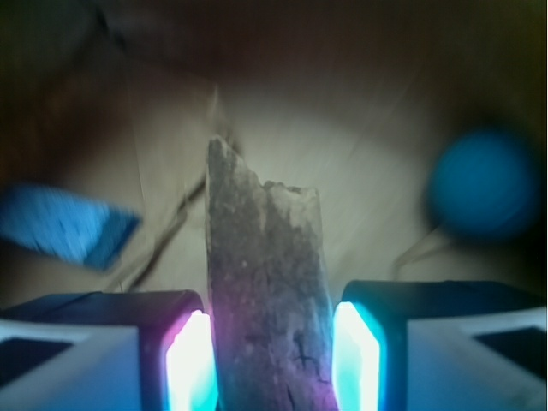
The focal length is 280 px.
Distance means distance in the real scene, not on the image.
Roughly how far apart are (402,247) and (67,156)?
16.2 cm

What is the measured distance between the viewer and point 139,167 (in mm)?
130

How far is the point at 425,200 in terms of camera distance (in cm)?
11.6

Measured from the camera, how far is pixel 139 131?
0.438ft

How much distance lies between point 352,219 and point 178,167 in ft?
0.261

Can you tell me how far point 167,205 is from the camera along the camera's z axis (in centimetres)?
12.5

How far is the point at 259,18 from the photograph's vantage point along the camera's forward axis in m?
0.128

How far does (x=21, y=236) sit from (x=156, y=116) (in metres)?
0.087

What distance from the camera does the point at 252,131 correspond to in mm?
128

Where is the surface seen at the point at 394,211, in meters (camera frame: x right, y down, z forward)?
(0.056, 0.001, 0.117)

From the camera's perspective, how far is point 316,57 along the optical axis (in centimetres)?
12.7

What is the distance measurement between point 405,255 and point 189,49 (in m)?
0.136

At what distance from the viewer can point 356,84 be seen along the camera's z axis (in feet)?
0.406

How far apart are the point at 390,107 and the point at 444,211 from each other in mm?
50

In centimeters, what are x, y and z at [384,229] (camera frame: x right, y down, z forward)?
(5.2, 0.8, 11.6)

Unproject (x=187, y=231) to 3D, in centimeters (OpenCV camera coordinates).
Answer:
(-3.2, 1.0, 12.4)

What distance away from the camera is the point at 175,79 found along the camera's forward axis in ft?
0.442

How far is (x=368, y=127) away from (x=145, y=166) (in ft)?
0.334
